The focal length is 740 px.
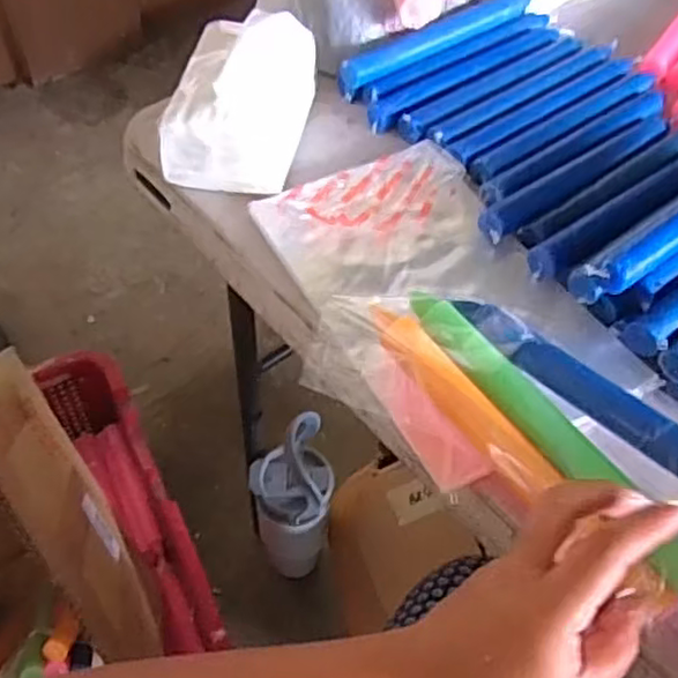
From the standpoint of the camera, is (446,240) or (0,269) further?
(0,269)

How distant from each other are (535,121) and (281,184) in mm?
208

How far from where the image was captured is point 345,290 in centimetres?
49.7

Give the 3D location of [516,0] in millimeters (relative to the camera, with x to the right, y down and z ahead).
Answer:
(157, -300, 673)

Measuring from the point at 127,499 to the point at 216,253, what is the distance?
1.901ft

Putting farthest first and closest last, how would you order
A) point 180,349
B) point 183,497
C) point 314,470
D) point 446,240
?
point 180,349
point 183,497
point 314,470
point 446,240

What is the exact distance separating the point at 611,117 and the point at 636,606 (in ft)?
1.333

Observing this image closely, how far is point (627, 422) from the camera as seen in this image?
0.386 meters

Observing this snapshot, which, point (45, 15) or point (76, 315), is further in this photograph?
point (45, 15)

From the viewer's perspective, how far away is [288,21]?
0.566m

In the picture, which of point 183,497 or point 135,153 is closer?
point 135,153

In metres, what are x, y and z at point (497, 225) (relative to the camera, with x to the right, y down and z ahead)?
(0.108, -0.078, 0.517)

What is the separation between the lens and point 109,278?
1.494m

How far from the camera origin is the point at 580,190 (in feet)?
1.811

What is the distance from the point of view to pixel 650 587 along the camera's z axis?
338 mm

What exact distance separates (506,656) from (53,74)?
197.0 centimetres

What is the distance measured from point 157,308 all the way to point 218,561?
0.534m

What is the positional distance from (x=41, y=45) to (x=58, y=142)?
1.045 feet

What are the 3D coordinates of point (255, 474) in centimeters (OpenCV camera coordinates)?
(-10.6, 17.2, 93.6)

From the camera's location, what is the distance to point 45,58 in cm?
186.2

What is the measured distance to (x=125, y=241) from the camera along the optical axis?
154.1 cm

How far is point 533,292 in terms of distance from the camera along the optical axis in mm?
501

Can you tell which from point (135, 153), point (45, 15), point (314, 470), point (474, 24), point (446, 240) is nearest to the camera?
point (446, 240)
